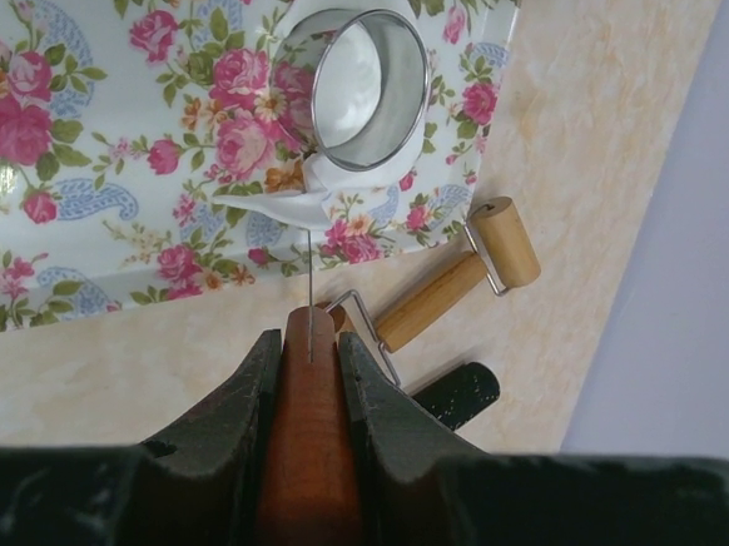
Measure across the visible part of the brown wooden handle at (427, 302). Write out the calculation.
Real size ≈ 8.9 cm
Edge pixels: (382, 339), (480, 260)
Apparent size = √((480 - 382)² + (339 - 260)²) = 126 px
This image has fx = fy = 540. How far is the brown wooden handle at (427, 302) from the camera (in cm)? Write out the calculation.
Distance = focal length × real size / apparent size = 540 × 8.9 / 126 = 38.1 cm
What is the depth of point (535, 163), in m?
0.414
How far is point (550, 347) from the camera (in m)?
0.578
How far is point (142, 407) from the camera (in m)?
0.294
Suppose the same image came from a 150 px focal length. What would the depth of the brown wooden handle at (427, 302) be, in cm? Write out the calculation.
Distance = focal length × real size / apparent size = 150 × 8.9 / 126 = 10.6 cm
